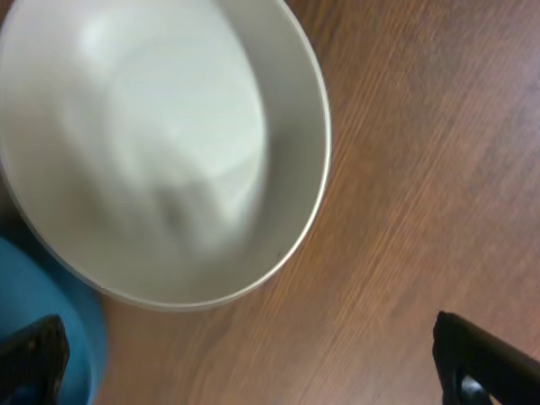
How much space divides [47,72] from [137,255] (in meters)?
0.134

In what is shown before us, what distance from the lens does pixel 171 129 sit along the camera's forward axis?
238 millimetres

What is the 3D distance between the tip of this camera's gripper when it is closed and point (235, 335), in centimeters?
19.7

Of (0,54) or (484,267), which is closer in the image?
(0,54)

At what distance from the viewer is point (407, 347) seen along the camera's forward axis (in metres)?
0.253

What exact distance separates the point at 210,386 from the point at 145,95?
236 mm

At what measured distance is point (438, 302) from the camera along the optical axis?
0.239 metres

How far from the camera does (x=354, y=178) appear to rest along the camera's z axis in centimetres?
22.5

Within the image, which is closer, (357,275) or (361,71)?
(361,71)

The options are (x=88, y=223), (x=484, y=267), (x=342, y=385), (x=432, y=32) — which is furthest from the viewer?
(x=342, y=385)

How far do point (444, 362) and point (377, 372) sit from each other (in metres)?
0.196

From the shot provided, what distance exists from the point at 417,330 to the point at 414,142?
12.4 cm

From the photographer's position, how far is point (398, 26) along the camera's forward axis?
0.644 feet

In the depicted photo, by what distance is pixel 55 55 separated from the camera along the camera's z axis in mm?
210

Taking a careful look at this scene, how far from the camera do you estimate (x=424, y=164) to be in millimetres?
215

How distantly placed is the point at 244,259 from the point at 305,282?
1.78 inches

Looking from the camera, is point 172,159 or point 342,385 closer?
point 172,159

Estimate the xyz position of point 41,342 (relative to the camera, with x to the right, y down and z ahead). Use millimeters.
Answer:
(-54, 33, 82)

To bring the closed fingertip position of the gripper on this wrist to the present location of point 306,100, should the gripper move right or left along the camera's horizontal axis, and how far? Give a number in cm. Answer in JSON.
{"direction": "right", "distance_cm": 2.8}

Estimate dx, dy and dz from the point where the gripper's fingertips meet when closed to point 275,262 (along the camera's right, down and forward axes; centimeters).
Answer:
(1.0, 0.1, 12.4)

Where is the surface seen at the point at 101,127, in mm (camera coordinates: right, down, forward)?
(-116, -52, 243)

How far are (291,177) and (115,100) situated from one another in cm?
12.9

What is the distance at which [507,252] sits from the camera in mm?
221

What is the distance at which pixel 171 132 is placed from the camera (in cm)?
23.8

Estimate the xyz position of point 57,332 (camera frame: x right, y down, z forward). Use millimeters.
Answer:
(-55, 34, 90)

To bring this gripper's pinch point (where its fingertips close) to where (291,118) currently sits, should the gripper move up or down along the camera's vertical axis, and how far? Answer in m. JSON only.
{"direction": "up", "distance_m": 0.084}

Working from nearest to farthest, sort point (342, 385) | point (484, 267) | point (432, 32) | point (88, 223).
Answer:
point (432, 32), point (484, 267), point (88, 223), point (342, 385)
